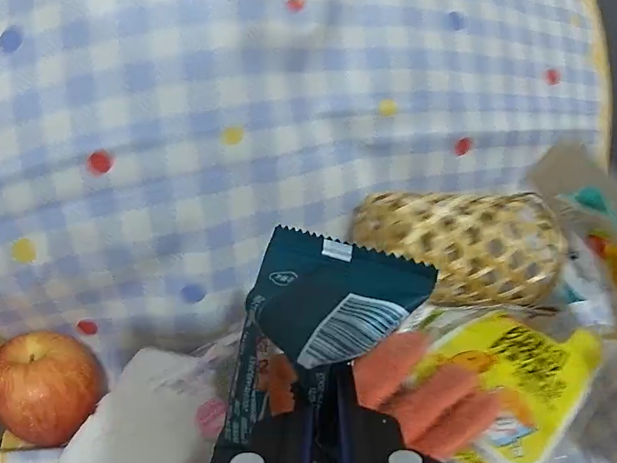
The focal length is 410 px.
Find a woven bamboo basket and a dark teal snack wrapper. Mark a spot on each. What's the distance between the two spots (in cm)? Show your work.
Woven bamboo basket: at (495, 249), depth ≈ 24.0 cm
Dark teal snack wrapper: at (325, 301), depth ≈ 10.2 cm
Difference across the image ≈ 11.1 cm
Depth difference = 24.0 - 10.2 = 13.8 cm
Total distance = √(difference across the image² + depth difference²) = √(11.1² + 13.8²) = 17.7 cm
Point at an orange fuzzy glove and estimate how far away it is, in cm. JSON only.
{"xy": [447, 412], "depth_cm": 16.1}
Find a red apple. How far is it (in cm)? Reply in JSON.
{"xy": [41, 382], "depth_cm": 19.7}
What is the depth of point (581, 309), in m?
0.249
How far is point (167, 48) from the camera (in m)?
0.169
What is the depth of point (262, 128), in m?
0.211
